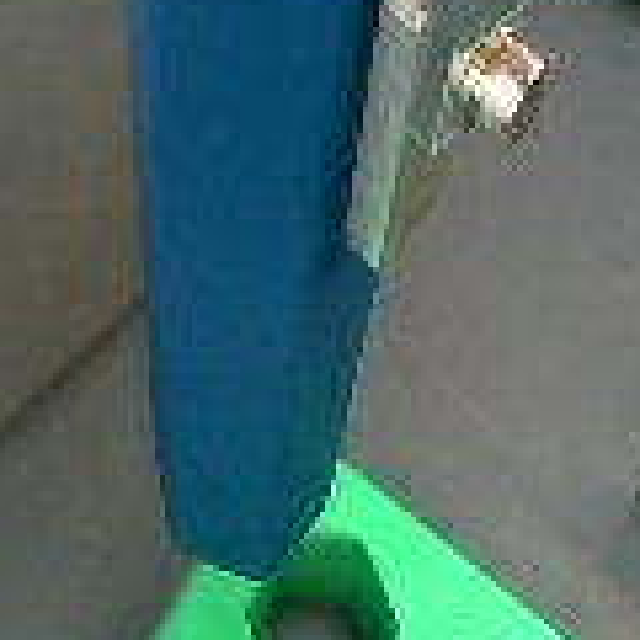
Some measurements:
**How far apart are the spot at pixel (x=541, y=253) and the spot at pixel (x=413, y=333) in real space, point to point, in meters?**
About 0.080 m apart.

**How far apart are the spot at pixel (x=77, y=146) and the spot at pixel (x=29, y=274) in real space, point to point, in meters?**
About 0.050 m apart.

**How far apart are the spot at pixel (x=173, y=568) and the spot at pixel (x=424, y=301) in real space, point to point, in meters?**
About 0.159 m apart.

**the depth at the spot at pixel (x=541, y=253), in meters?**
I'd estimate 0.443 m.

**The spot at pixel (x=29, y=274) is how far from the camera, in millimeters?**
Estimated at 368 mm.

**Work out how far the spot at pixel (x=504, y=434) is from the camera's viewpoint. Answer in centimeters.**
Close to 39.4 cm.

